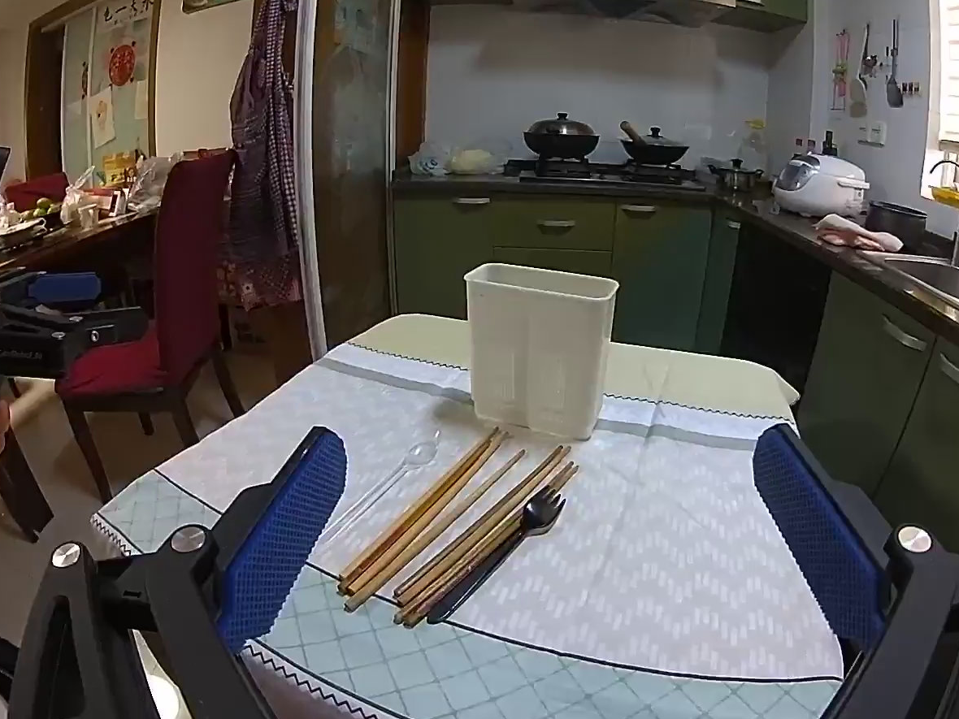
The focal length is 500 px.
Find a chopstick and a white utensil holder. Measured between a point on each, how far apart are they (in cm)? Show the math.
Chopstick: at (458, 469), depth ≈ 44.3 cm
White utensil holder: at (540, 326), depth ≈ 46.9 cm
Offset in the image plane ≈ 15.3 cm
Depth offset = 46.9 - 44.3 = 2.6 cm
Straight-line distance = sqrt(offset in the image plane^2 + depth offset^2) = sqrt(15.3^2 + 2.6^2) = 15.5 cm
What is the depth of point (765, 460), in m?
0.11
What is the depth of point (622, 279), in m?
2.01
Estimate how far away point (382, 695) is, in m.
0.22
